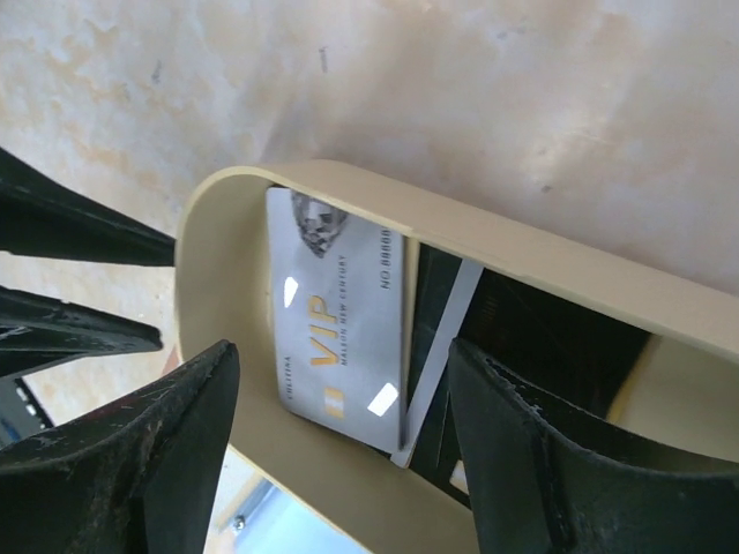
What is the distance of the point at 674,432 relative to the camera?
131 mm

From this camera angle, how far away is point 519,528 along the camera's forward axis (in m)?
0.089

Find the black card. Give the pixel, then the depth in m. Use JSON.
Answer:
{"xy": [514, 335], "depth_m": 0.140}

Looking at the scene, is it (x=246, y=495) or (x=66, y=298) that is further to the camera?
(x=66, y=298)

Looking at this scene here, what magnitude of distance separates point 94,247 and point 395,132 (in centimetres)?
10.4

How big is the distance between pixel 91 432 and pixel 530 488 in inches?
2.85

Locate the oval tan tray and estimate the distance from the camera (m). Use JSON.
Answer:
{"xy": [583, 270], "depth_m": 0.104}

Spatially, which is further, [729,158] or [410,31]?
[410,31]

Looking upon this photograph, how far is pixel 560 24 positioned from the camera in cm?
12.4

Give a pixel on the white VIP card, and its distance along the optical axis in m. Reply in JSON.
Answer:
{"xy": [340, 312], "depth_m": 0.165}

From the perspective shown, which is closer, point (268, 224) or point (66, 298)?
point (268, 224)

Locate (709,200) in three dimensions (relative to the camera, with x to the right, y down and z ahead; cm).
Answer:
(7.8, -1.8, 11.6)

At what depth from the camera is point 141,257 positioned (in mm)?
164

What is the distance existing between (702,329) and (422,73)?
10.0cm

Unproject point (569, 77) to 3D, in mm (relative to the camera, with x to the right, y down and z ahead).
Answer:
(50, -50, 126)

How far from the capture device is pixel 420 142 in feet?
0.499

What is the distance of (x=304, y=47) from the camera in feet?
0.546

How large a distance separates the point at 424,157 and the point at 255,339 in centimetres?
9.6

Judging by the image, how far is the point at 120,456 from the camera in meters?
0.072

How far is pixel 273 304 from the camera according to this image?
0.181 metres
